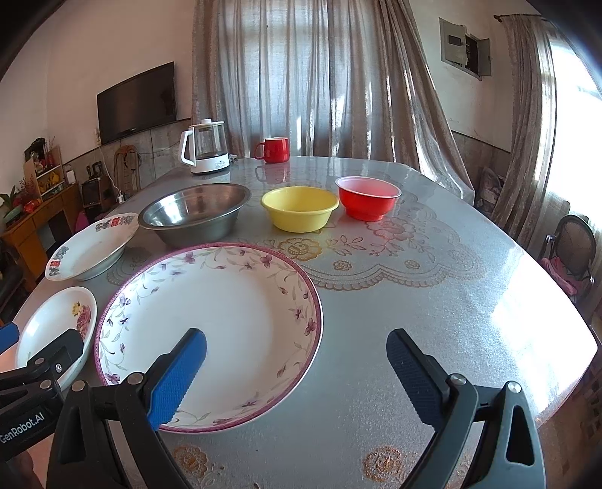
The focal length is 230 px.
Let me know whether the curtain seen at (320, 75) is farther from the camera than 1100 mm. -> yep
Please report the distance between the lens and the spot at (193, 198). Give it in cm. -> 35.9
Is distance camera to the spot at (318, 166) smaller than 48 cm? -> nope
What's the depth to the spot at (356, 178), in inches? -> 16.0
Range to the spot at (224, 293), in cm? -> 22.3
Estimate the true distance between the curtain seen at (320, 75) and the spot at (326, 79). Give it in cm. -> 6.0
